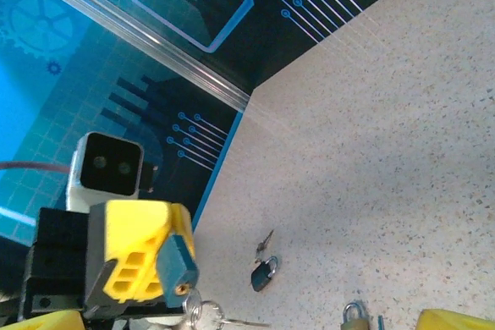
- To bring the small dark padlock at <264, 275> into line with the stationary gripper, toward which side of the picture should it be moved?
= left
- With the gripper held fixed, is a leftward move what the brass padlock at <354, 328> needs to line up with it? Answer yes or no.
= yes
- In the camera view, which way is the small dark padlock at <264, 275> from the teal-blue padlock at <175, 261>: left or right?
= right
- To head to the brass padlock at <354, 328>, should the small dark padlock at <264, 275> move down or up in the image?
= down
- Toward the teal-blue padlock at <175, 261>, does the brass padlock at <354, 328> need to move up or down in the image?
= up
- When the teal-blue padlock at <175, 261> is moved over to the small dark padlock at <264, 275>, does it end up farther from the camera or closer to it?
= farther
